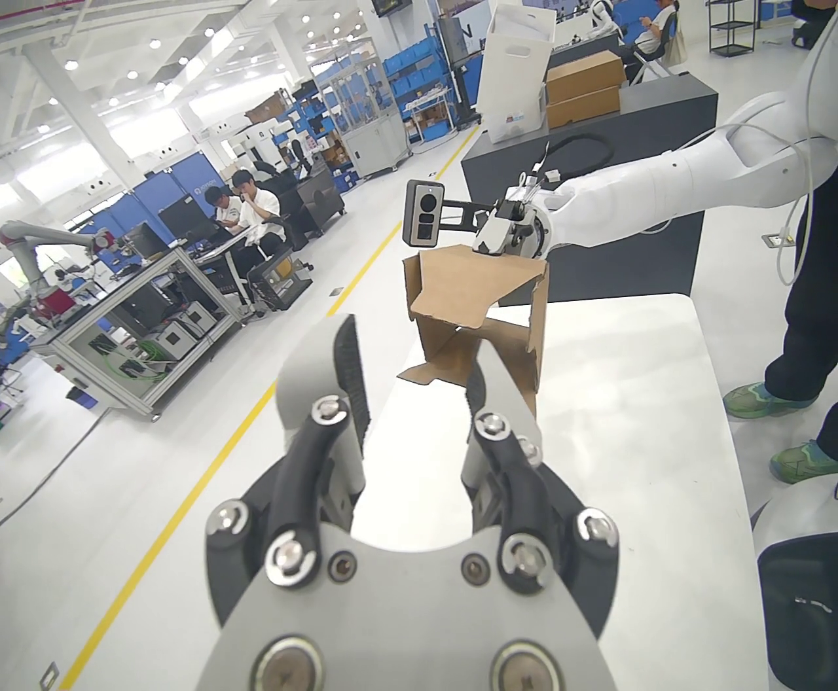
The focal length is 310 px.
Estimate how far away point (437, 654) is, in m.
0.05
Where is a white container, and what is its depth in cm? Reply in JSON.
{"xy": [517, 79], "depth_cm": 94.6}
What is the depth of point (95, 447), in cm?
260.4
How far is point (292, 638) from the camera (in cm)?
5.1
